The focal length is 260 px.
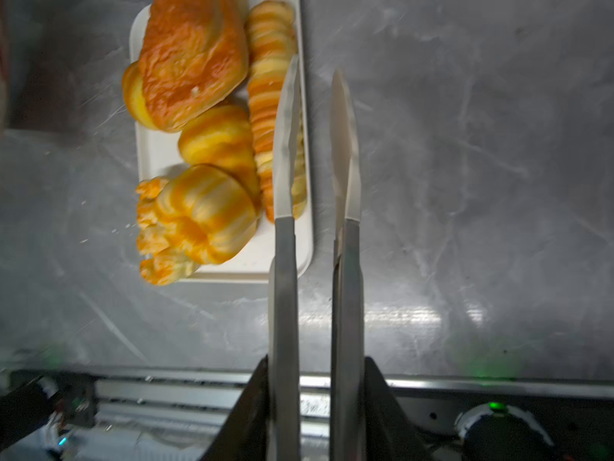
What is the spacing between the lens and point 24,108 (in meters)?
0.40

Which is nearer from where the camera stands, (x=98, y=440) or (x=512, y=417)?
(x=512, y=417)

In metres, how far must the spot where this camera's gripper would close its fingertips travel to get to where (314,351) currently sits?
0.20

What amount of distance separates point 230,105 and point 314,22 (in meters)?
0.11

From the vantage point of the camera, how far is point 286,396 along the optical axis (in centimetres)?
7.5

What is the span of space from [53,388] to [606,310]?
2.202 ft

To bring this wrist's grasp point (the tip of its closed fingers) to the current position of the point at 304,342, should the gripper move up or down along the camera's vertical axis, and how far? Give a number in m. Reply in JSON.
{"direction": "down", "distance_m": 0.064}

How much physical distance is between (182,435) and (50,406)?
0.768ft

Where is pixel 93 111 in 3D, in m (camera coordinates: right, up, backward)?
(-0.289, 0.152, -0.355)

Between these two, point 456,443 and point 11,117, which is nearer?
point 456,443

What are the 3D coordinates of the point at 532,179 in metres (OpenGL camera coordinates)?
(0.184, 0.039, -0.203)

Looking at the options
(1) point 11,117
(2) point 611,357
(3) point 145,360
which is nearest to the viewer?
(2) point 611,357

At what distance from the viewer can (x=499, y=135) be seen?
20.8 cm

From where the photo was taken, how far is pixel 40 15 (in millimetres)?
372

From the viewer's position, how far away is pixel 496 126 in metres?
0.21

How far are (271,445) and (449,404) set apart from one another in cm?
22.4

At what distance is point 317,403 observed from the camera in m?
0.28

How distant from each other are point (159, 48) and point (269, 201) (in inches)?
6.10

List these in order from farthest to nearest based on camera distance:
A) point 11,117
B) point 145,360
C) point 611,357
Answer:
1. point 11,117
2. point 145,360
3. point 611,357

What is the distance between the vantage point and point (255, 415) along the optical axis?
69 millimetres

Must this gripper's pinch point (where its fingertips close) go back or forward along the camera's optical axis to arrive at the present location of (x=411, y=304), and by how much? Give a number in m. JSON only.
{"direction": "forward", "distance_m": 0.146}

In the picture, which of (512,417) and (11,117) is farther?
(11,117)

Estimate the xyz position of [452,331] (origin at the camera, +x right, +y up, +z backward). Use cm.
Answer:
(13.2, -8.5, -23.2)

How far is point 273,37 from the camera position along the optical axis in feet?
0.77

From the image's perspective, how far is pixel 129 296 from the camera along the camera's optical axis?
0.36 metres

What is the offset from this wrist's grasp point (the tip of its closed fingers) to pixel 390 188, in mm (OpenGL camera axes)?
(77, 85, -144)

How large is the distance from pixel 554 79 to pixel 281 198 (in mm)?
249
